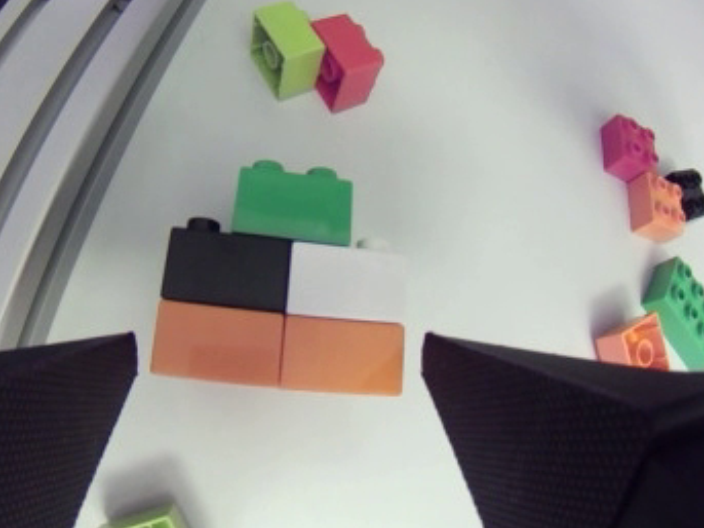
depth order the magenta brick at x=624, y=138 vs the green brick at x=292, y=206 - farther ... the magenta brick
